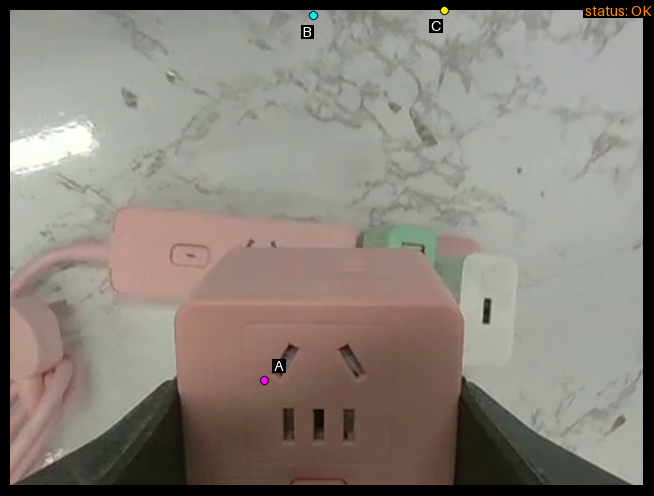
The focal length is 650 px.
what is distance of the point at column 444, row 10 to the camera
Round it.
0.41 metres.
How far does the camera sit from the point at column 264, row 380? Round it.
0.13 metres.
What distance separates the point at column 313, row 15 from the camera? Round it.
0.38 metres.
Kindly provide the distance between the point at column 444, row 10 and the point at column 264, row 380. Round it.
0.33 metres.
